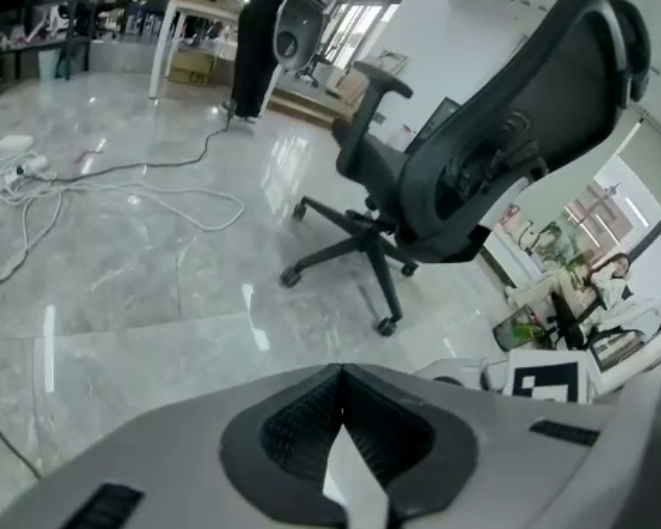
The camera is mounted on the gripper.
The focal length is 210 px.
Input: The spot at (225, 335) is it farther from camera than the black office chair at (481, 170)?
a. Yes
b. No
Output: a
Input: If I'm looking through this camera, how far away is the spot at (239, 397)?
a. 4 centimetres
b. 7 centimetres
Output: b
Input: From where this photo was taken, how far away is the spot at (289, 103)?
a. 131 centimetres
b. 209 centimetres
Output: b
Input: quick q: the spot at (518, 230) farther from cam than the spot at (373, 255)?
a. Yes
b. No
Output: a
